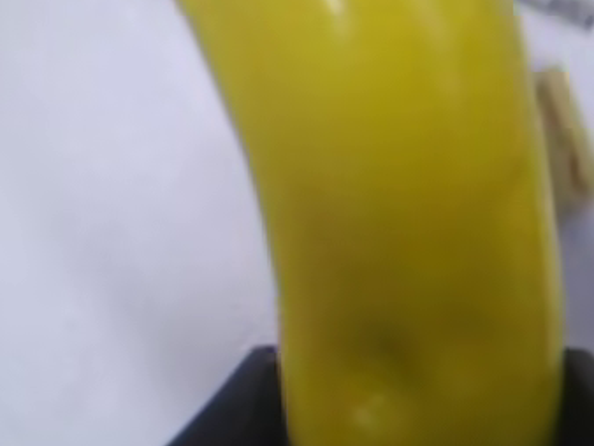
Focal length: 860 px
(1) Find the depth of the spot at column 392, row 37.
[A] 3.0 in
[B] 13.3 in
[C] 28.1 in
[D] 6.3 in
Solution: [A] 3.0 in
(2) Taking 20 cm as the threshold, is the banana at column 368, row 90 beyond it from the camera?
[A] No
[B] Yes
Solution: [A] No
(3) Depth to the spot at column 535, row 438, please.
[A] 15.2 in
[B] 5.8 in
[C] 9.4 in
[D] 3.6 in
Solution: [D] 3.6 in
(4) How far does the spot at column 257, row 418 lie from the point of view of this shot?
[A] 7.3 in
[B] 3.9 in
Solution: [B] 3.9 in
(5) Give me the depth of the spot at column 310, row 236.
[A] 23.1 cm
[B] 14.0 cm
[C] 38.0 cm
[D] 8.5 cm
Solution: [D] 8.5 cm
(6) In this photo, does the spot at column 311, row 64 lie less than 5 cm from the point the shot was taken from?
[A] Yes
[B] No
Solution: [B] No
